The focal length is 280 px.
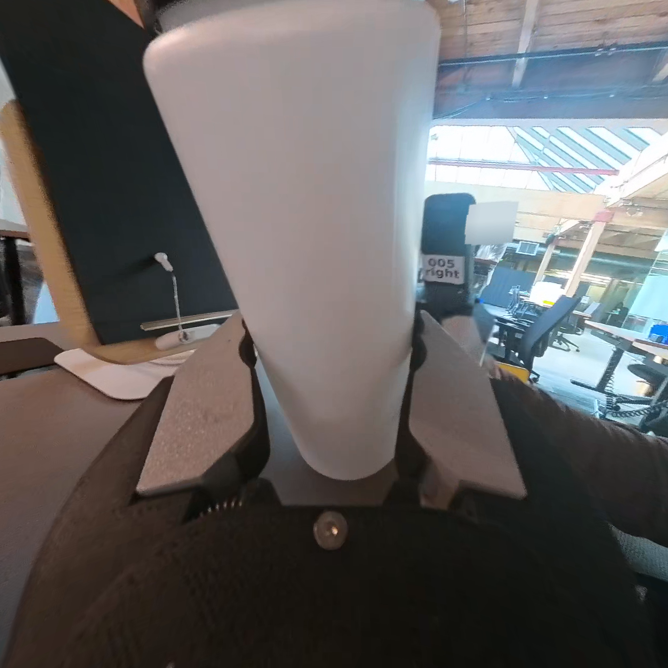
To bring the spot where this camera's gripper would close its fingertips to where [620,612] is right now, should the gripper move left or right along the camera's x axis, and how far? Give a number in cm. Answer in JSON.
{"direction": "right", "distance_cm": 4.5}

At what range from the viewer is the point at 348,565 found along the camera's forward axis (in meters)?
0.045

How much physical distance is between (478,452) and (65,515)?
0.088 m

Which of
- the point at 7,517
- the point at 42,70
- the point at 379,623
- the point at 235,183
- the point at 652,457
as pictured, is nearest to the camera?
the point at 379,623

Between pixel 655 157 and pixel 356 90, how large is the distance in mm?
7089

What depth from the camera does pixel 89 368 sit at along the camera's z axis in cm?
34.9

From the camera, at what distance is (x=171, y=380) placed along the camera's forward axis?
8.8 centimetres

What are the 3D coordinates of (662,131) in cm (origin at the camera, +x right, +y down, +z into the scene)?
(491.1, -303.2, 419.3)

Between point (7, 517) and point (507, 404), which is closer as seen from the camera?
point (507, 404)

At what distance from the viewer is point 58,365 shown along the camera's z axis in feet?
1.157

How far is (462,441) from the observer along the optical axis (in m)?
0.070

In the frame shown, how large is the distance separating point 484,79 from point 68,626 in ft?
16.559

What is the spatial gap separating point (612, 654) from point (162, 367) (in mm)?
441

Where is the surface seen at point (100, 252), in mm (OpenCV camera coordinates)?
(-205, -72, 245)

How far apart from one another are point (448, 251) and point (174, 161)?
34.4 cm

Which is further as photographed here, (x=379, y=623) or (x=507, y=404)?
(x=507, y=404)

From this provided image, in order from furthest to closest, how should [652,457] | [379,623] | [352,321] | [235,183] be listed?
1. [652,457]
2. [352,321]
3. [235,183]
4. [379,623]

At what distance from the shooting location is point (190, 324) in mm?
303

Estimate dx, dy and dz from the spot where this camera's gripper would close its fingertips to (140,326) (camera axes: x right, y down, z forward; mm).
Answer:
(-178, 8, 106)

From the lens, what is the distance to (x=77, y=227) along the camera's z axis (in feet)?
0.772

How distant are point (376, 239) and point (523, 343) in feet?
8.394

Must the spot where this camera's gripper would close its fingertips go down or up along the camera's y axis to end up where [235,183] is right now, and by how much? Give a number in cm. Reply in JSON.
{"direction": "up", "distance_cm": 2.0}

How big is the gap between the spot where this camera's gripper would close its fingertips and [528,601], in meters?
0.127

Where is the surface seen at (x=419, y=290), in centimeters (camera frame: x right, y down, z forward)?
(8.3, -4.2, 27.3)

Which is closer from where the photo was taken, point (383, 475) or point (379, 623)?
point (379, 623)

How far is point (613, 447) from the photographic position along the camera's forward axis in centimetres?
31.2

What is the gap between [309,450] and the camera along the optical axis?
0.451 ft
